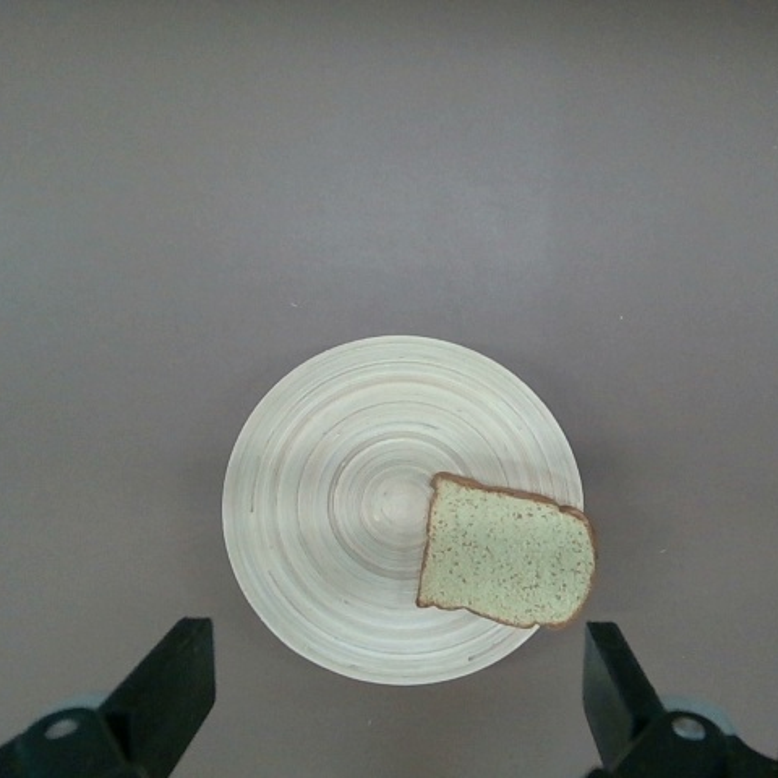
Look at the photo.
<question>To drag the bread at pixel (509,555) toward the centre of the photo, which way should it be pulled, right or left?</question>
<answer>left</answer>
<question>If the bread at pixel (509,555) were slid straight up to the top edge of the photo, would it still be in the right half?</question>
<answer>yes</answer>
